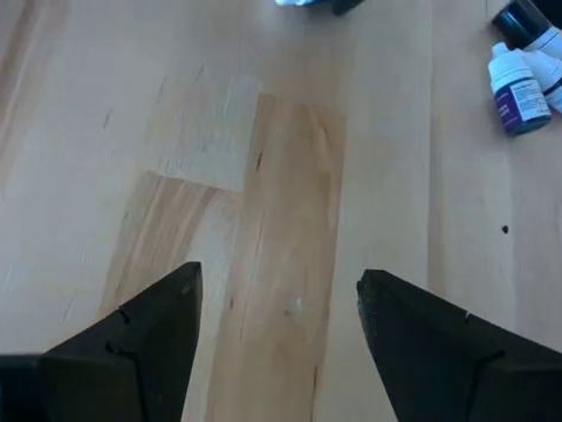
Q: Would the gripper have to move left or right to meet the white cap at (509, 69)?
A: Right.
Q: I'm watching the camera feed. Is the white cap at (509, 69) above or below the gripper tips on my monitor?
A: Above.
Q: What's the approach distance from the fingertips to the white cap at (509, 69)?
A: Approx. 107mm.
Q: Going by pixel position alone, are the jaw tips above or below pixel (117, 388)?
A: Above.
